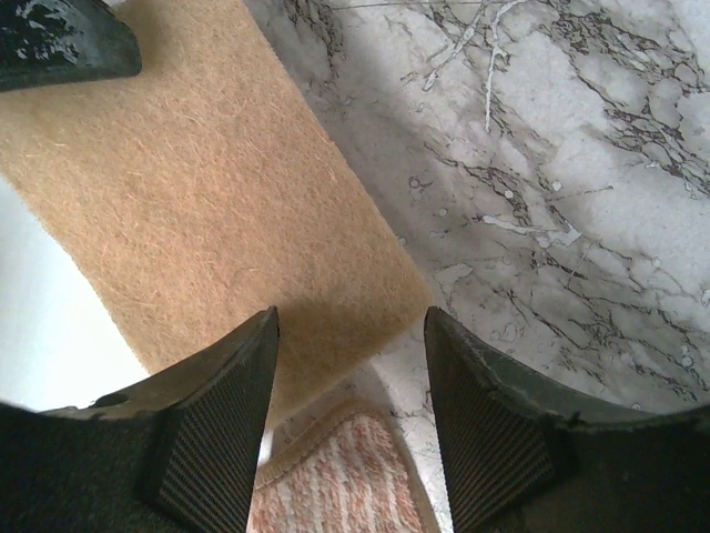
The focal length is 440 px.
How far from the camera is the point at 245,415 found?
10.8cm

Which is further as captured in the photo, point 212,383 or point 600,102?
point 600,102

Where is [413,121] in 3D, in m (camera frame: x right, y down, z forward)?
(0.029, -0.077, 0.228)

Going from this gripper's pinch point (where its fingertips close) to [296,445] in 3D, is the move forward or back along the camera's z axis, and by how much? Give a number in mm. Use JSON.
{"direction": "forward", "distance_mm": 50}

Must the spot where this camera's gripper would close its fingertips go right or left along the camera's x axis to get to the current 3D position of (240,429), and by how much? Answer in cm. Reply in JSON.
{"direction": "left", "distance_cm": 2.2}

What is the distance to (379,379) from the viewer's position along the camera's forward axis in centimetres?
21.5

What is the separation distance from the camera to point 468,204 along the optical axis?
220mm

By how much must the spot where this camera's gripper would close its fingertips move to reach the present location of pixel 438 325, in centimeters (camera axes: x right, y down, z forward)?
(2.9, -0.1, -2.1)

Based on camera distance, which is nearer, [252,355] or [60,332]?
[252,355]

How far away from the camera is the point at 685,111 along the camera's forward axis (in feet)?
0.704

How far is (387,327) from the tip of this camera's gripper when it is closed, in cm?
1.8

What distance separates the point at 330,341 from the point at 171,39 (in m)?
0.119

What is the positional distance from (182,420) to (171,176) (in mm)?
105

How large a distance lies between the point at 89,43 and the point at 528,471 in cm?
15.4

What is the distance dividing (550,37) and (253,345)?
22.1 centimetres

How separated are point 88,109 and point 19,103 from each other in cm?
2.2

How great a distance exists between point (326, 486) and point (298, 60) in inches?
8.50

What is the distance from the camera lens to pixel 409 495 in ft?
0.645

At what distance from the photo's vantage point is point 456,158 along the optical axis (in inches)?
8.80

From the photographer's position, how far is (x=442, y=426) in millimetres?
122

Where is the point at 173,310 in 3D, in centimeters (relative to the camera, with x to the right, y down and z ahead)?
(-6.3, 1.4, 14.9)

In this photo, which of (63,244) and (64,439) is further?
(63,244)

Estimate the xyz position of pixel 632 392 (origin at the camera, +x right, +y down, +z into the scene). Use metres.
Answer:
(0.129, 0.058, 0.202)

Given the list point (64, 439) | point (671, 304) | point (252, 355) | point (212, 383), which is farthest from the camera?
point (671, 304)

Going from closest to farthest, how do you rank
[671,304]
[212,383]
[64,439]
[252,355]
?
[64,439]
[212,383]
[252,355]
[671,304]

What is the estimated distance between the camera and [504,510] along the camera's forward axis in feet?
0.244

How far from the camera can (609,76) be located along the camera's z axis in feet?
0.722
